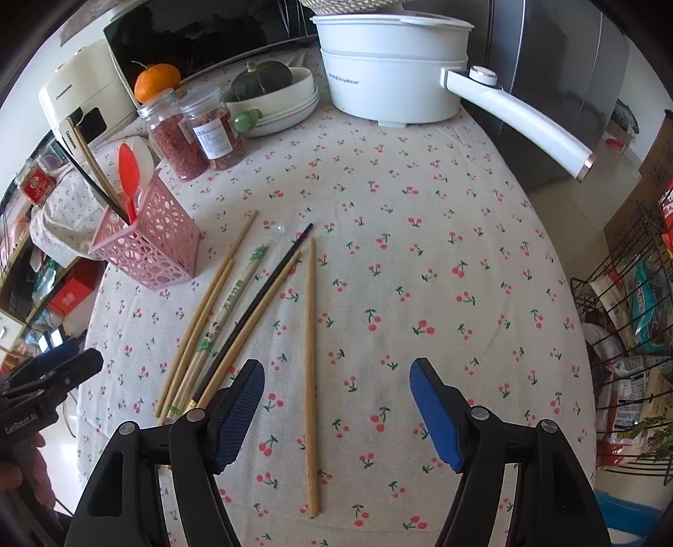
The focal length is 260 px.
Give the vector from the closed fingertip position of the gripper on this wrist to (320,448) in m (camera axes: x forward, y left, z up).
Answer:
(0.033, 0.014, -0.073)

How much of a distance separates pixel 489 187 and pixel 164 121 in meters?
0.418

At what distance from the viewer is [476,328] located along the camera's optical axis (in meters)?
0.186

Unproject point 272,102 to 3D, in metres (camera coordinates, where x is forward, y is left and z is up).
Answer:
(0.273, 0.090, 0.264)

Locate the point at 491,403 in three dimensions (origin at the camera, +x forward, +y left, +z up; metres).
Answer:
(0.159, -0.116, -0.081)

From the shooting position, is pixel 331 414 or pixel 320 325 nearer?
pixel 331 414

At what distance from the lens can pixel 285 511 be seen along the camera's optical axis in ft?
0.461

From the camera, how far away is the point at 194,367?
0.195 meters

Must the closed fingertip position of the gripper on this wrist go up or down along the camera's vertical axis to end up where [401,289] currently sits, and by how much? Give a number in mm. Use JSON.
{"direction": "up", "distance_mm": 42}

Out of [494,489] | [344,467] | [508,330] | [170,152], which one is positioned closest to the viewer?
[494,489]

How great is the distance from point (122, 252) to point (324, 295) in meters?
0.192

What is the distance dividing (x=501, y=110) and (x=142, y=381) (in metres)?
0.478

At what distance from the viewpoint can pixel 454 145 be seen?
0.939 ft

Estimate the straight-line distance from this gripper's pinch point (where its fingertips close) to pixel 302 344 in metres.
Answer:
0.076

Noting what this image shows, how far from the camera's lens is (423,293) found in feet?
0.674

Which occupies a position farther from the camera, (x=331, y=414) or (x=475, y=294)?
(x=475, y=294)

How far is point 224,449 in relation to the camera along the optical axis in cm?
6.3

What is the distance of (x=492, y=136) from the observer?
36.9cm

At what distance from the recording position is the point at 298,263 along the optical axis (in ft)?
0.761

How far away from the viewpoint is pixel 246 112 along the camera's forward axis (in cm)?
25.5

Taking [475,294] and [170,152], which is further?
[170,152]

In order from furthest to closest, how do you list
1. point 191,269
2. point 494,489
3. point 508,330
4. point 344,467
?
point 191,269 > point 508,330 > point 344,467 > point 494,489

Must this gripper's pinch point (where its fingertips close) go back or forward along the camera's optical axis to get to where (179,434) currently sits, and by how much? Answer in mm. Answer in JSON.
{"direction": "back", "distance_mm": 68}

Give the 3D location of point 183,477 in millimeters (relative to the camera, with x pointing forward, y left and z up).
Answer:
(46, 40, -47)

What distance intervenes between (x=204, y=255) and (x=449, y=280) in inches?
9.66

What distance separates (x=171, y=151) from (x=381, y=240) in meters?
0.310

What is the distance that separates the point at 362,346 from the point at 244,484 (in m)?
0.146
